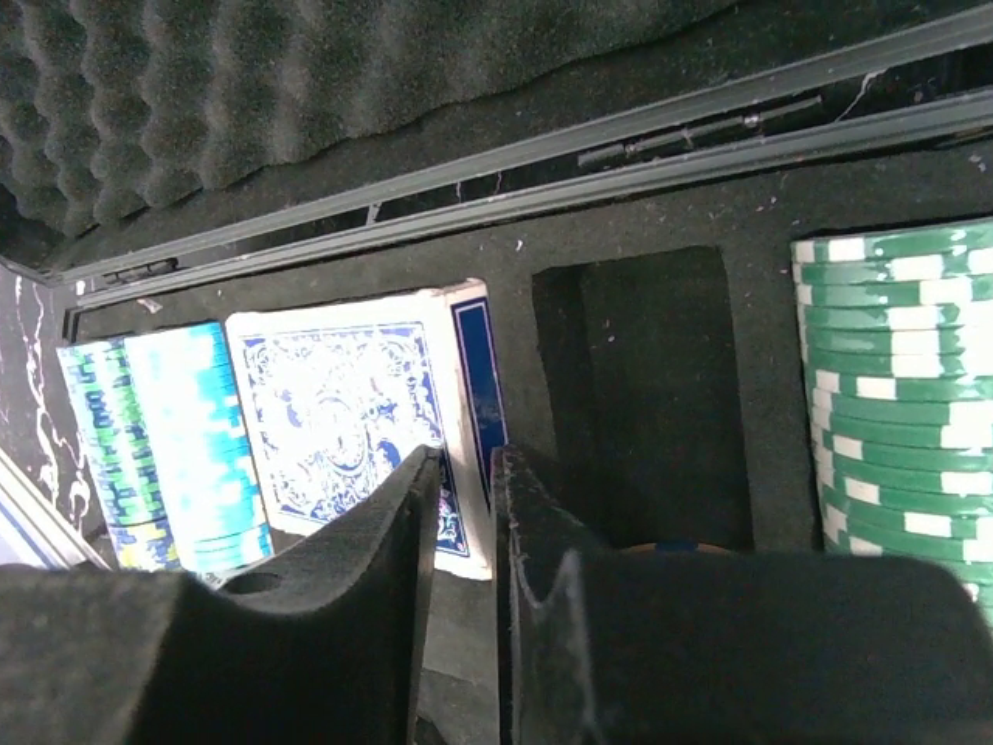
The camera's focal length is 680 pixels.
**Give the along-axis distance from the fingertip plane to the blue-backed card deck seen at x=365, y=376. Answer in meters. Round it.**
0.02 meters

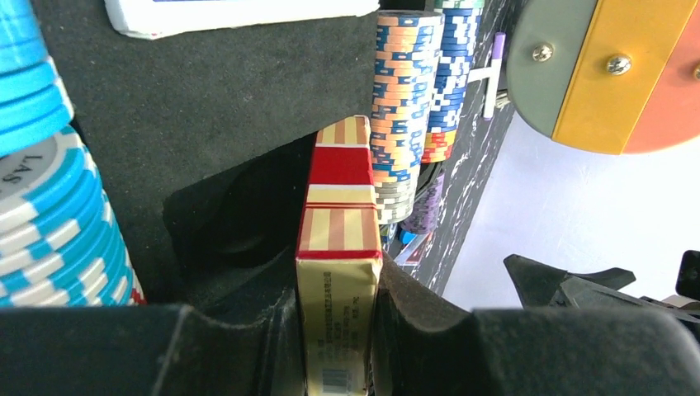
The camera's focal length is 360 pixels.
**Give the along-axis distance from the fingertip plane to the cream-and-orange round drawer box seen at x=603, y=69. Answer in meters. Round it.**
0.29 meters

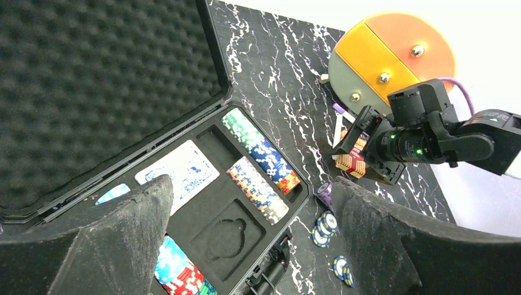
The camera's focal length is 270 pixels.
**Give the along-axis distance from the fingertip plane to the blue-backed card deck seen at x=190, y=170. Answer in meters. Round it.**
0.13 meters

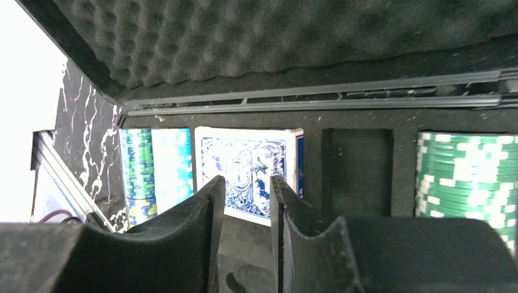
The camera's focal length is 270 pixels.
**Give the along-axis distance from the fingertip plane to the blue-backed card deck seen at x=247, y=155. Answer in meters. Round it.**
0.03 meters

